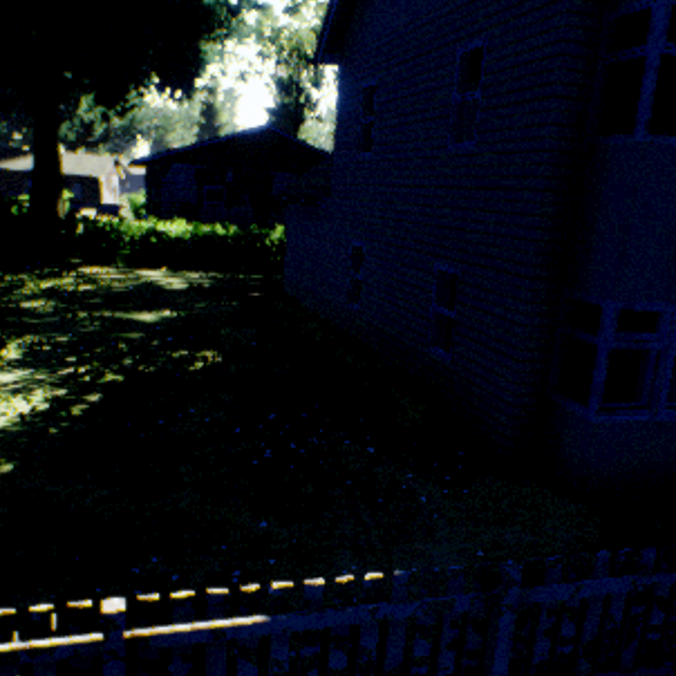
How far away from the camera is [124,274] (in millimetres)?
27944

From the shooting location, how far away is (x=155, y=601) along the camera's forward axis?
4.02 metres

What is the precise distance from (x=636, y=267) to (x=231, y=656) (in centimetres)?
663

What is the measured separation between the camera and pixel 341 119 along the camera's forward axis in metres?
18.4

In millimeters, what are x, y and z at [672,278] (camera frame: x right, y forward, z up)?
(4277, 9109, 731)

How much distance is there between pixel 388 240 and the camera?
15.1m

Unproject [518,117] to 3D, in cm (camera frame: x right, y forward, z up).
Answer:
(254, 1025, 306)

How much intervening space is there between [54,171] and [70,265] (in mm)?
16812

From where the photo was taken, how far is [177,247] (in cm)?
3146

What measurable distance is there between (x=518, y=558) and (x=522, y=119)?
604 cm

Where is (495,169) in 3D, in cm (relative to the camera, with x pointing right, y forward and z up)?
(236, 1083, 248)

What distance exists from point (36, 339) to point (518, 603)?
45.8 ft

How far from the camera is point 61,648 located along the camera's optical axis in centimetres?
387

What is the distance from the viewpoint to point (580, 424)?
31.2ft

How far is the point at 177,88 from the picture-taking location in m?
42.5

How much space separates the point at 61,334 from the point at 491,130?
10.9 metres

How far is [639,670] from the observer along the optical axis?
5.20 m
